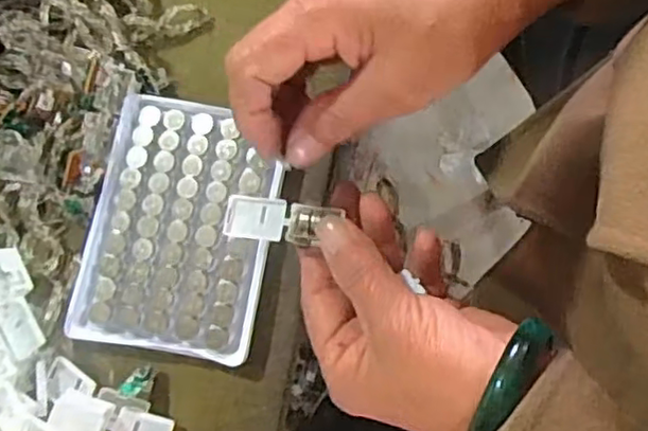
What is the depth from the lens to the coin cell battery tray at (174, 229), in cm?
34.8
